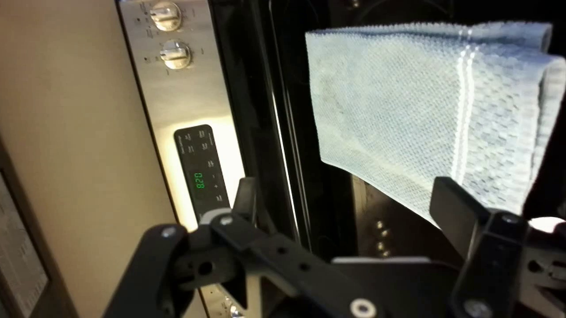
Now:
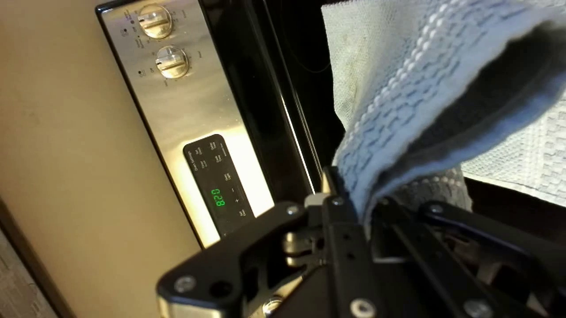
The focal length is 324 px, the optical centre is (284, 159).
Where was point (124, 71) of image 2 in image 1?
[131, 55]
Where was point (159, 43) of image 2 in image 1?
[167, 36]
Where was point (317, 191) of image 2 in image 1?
[293, 190]
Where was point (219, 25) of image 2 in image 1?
[227, 25]
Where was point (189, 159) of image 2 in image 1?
[178, 142]
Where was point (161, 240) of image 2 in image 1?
[143, 211]
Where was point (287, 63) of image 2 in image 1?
[282, 70]
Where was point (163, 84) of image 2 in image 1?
[165, 72]
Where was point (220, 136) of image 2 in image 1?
[209, 126]
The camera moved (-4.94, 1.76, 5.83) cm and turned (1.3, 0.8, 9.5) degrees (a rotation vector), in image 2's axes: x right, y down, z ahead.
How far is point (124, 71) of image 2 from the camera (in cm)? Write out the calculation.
In image 1: (131, 55)
Lens distortion: small
Without the rotation = (131, 55) rotated by (-1.3, -0.8, -9.5) degrees = (112, 89)
Parallax in y = 89 - 71 = 18 px
Pixels from centre = 89 - 159 = -70 px
Depth = (focal length * move down - pixels from centre * move ahead) / parallax = (324 * 1.76 - (-70) * 5.83) / 18 = (570.24 - (-408.1)) / 18 = 978.34 / 18 = 54.4 cm
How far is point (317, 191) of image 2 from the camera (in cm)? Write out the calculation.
In image 1: (293, 190)
Lens distortion: small
Without the rotation = (293, 190) rotated by (-1.3, -0.8, -9.5) degrees = (294, 196)
Parallax in x = 294 - 317 = -23 px
Pixels from centre = 294 - 284 = 10 px
Depth = (focal length * move right - pixels from centre * move ahead) / parallax = (324 * (-4.94) - 10 * 5.83) / (-23) = (-1600.56 - 58.3) / (-23) = -1658.86 / (-23) = 72.1 cm
